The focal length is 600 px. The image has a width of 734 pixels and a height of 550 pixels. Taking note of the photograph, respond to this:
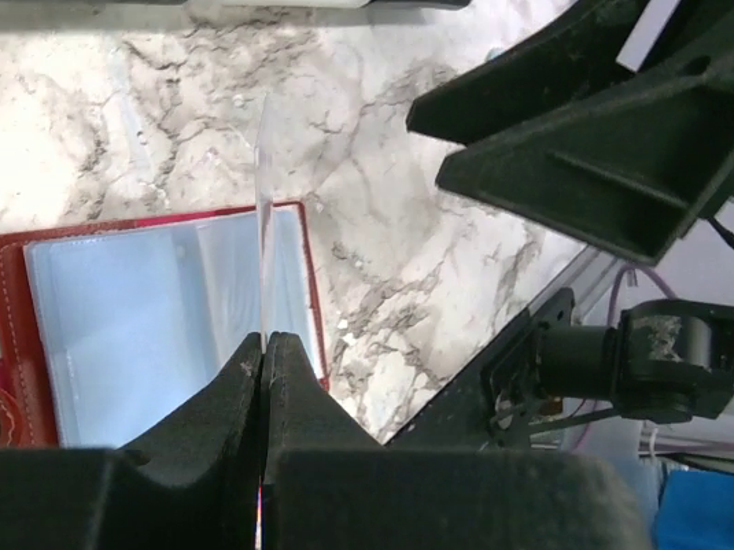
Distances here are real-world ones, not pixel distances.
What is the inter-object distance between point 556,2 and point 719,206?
500mm

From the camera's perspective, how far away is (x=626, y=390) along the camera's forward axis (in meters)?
0.470

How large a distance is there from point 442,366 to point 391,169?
0.144 m

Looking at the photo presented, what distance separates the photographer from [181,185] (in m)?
0.253

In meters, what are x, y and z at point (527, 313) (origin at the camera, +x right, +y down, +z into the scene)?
(0.138, 0.034, 0.542)

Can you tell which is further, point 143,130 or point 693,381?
point 693,381

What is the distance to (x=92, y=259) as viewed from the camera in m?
0.213

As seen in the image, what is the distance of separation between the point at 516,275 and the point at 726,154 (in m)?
0.337

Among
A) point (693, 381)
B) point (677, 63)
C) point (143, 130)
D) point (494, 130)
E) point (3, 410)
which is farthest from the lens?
point (693, 381)

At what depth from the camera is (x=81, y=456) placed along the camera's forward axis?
3.2 centimetres

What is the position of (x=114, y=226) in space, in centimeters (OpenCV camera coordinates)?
(-10.1, -1.9, 22.7)

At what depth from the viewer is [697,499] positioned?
2.826 ft

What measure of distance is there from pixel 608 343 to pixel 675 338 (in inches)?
2.04

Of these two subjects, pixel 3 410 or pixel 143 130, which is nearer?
pixel 3 410

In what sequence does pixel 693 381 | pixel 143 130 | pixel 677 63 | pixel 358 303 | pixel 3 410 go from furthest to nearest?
1. pixel 693 381
2. pixel 358 303
3. pixel 143 130
4. pixel 677 63
5. pixel 3 410

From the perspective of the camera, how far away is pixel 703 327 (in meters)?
0.456

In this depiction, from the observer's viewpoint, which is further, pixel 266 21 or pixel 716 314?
pixel 716 314

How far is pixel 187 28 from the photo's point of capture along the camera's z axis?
0.846ft

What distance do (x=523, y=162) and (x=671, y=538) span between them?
81.5 centimetres

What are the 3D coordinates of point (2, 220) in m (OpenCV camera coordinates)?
(-0.126, -0.019, 0.192)

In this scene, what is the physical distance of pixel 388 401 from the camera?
0.373 meters

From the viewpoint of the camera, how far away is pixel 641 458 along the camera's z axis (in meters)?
0.814

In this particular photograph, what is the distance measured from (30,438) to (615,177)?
0.215m
